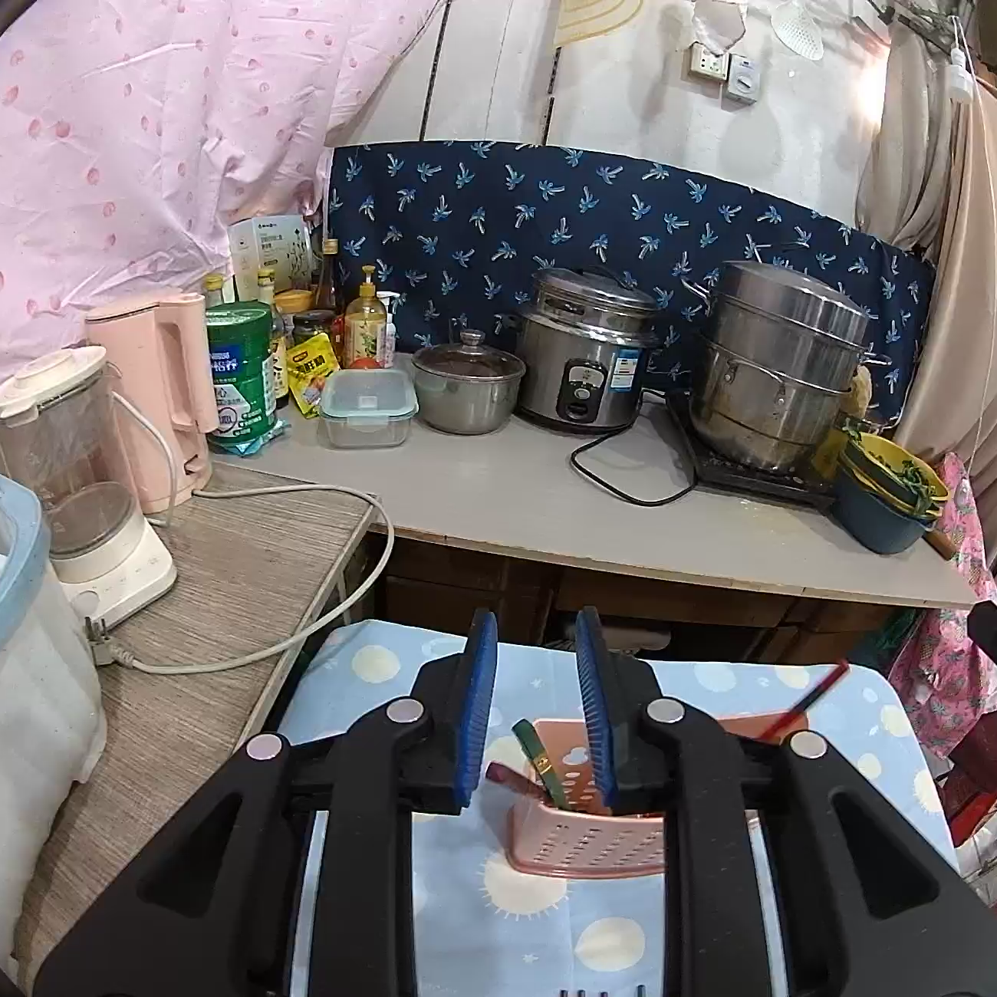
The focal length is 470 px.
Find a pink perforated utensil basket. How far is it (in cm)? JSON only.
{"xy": [582, 843], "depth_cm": 22.6}
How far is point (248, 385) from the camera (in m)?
0.56
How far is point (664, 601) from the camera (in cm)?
71.8
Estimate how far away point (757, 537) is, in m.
0.64
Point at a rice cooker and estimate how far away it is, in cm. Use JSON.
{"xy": [587, 337], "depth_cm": 71.7}
